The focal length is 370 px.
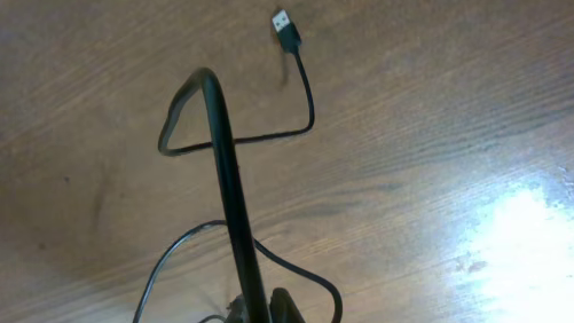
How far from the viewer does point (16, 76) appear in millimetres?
309

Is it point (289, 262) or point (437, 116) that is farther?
point (289, 262)

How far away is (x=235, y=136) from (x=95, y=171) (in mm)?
133

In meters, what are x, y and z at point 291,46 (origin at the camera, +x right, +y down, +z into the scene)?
(0.003, -0.086, 0.279)

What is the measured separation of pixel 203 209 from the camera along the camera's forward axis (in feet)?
1.045

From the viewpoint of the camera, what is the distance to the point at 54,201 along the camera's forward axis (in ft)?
1.092

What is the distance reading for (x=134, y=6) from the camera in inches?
11.25

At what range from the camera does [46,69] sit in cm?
30.5

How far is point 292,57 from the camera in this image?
0.927 feet

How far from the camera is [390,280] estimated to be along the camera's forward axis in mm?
316

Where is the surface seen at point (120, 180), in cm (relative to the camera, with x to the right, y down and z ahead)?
(-14.7, 1.7, 32.0)

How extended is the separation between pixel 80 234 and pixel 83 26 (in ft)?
0.607

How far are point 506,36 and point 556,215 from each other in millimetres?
140

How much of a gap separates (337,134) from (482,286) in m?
0.174

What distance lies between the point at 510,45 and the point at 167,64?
0.826 ft

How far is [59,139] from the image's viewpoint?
318 mm

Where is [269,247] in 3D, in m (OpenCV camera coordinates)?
(-0.015, 0.075, 0.320)

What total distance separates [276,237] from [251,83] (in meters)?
0.130

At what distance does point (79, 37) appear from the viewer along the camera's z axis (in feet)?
0.970

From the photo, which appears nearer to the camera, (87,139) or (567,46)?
(567,46)

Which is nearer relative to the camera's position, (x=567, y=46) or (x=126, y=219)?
(x=567, y=46)
